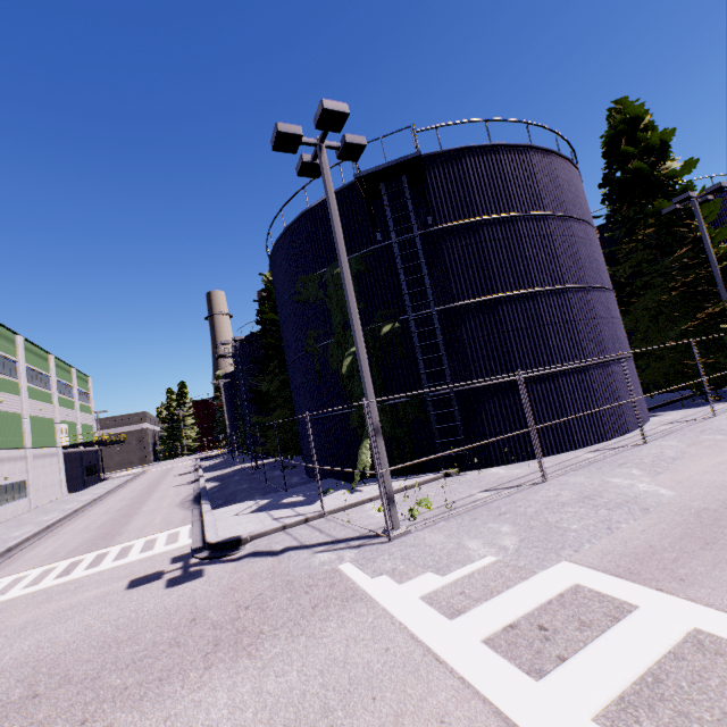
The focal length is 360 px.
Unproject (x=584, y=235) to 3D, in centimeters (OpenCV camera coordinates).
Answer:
(957, -554, 1575)

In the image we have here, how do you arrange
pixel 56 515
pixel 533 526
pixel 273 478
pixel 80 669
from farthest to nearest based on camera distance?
pixel 56 515
pixel 273 478
pixel 533 526
pixel 80 669

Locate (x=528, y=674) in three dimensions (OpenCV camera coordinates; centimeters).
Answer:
(175, 328, 384)

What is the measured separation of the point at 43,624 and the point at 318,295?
12851 millimetres

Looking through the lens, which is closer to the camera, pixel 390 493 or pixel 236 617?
pixel 236 617

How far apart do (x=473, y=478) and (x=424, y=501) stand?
3005 millimetres

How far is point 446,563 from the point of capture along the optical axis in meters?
6.53

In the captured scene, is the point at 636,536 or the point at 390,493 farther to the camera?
the point at 390,493

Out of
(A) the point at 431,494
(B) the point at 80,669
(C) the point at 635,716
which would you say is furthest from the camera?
(A) the point at 431,494

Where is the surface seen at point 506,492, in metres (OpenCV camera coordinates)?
(3.70, 3.34, 9.42)

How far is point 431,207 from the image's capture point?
46.4ft

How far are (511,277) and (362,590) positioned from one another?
11814mm

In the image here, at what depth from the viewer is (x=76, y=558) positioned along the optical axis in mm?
12211

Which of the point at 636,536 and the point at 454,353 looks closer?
the point at 636,536

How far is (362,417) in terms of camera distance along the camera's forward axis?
14672mm

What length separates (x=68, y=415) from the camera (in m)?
42.8

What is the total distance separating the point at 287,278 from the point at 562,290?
12.3 meters

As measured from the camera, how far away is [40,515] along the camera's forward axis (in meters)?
26.3

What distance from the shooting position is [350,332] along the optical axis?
15000 mm

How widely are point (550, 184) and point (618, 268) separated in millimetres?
10483

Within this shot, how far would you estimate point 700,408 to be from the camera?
1655 cm

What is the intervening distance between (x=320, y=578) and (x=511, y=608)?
11.9 ft

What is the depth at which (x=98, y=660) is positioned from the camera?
5723 mm
